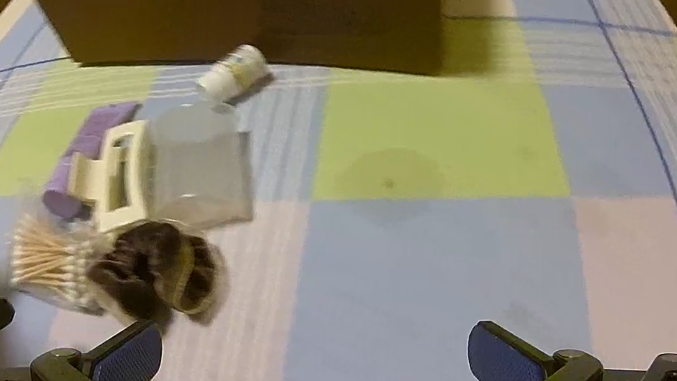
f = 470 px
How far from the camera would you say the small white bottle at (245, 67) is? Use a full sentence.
From where the picture was taken, the small white bottle at (245, 67) is about 0.31 m away.

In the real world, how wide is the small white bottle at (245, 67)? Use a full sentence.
The true width of the small white bottle at (245, 67) is 0.03 m.

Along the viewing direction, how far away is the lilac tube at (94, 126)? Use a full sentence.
The depth of the lilac tube at (94, 126) is 0.31 m.

